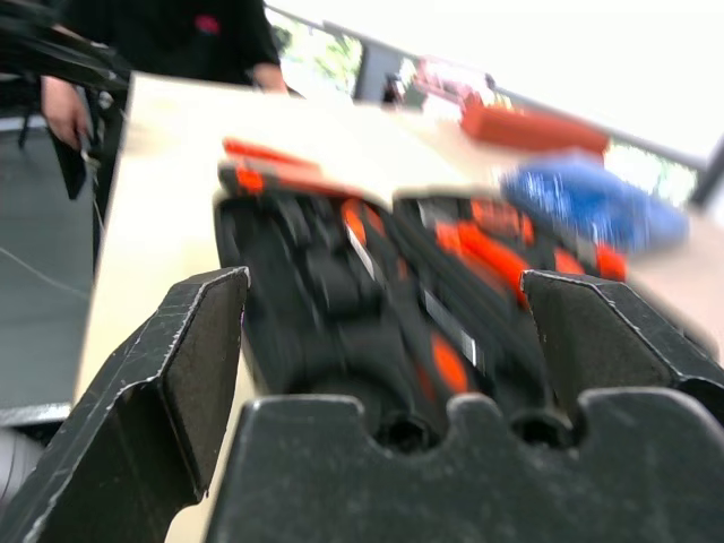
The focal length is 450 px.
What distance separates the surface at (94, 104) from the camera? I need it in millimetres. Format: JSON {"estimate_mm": 1078}
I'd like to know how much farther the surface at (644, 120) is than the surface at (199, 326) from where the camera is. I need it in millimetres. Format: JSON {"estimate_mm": 720}
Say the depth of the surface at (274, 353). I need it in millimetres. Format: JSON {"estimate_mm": 207}
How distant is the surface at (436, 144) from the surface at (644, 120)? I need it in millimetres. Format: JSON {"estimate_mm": 406}
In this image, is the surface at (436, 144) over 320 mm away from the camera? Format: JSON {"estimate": true}
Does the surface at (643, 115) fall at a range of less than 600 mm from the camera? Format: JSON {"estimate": false}
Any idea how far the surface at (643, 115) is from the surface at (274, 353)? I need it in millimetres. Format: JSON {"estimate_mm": 861}
